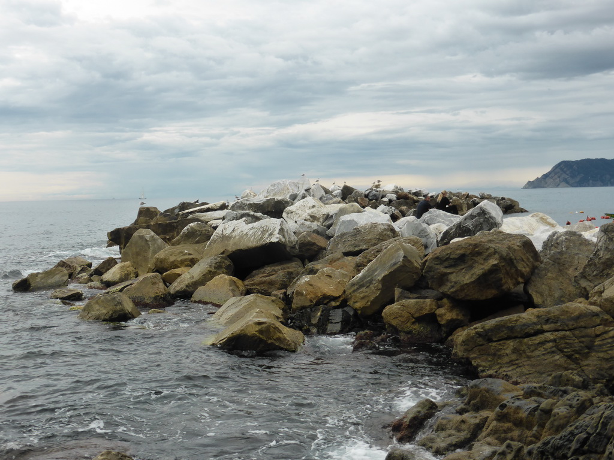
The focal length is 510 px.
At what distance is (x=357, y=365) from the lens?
11.4 meters

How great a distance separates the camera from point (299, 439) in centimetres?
808

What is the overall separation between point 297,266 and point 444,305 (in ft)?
22.7

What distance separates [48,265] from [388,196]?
26.0 metres

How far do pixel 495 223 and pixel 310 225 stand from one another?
28.2 ft

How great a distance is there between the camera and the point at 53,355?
12828 millimetres

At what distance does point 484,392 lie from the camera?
777 centimetres

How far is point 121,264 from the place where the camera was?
21.3 m

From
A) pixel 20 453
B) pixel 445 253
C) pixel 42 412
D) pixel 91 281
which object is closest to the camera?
pixel 20 453

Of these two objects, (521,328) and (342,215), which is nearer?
(521,328)

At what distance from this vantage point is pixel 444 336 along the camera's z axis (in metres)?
12.4

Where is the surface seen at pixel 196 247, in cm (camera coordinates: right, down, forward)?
(-475, 73, 2170)

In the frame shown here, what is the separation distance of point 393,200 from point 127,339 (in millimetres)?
31060

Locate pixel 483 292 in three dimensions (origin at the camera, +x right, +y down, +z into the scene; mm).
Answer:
(4178, 1482, 11969)

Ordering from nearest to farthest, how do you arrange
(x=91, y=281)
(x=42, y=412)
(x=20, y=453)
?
(x=20, y=453) → (x=42, y=412) → (x=91, y=281)

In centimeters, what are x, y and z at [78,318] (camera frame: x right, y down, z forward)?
(-742, 287, 1641)

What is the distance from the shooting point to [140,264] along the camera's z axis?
22.0 meters

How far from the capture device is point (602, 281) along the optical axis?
11070 millimetres

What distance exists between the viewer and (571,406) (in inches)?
233

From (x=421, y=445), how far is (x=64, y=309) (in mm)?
14839

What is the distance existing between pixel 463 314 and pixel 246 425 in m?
6.27

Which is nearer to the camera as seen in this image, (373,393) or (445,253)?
(373,393)

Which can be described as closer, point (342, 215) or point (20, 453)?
point (20, 453)
